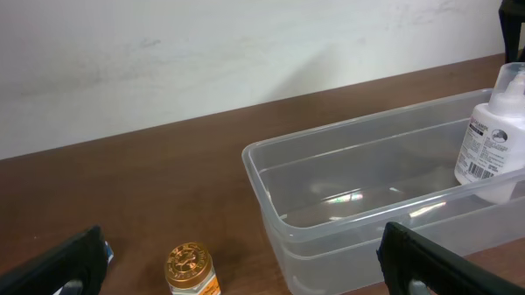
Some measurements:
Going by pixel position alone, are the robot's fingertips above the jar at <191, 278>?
yes

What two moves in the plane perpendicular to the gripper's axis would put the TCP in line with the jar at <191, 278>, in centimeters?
4.3 cm left, then 12.8 cm down

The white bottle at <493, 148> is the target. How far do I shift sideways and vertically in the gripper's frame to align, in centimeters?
23.6 cm right, then 5.4 cm down

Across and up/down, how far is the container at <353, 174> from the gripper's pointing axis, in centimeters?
12.9 cm right, then 11.7 cm down

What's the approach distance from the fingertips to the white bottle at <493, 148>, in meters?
0.167 m

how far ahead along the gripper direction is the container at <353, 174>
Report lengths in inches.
8.6 in

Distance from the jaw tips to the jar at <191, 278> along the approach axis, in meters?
0.084 m

